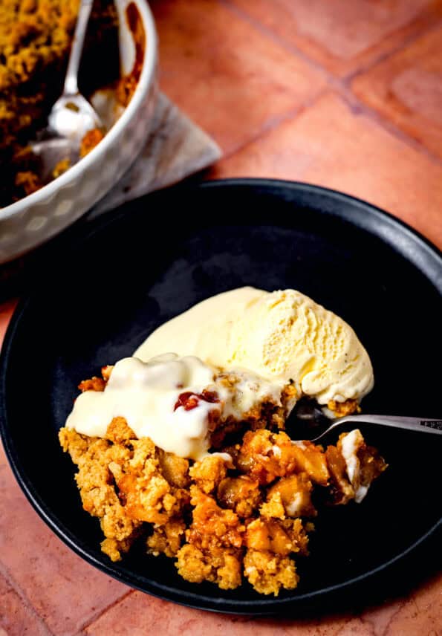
Q1. The dessert serving at (224,437) — how wide is it in reality? No need to be exact.
A1. 5 inches

Q2. Report the longest visible dimension of the vanilla ice cream scoop at (270,342). No need to be exact.
A2. 3 inches

Q3. I want to know how far the dessert serving at (224,437) is from the camera. No need to be exact.
A3. 16 inches

